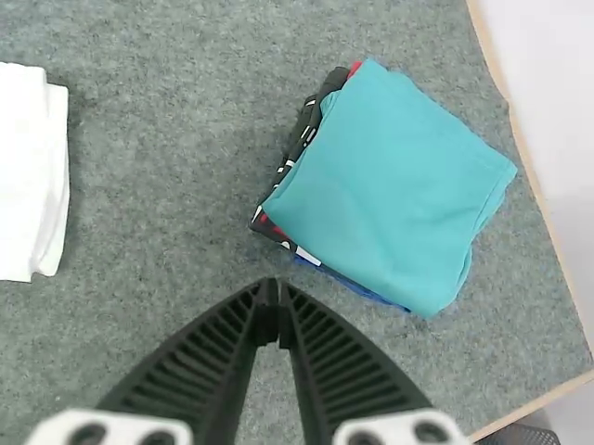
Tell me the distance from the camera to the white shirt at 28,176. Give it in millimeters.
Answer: 277
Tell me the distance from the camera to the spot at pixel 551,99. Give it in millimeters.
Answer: 453
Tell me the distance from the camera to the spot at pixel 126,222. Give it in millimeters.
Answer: 301
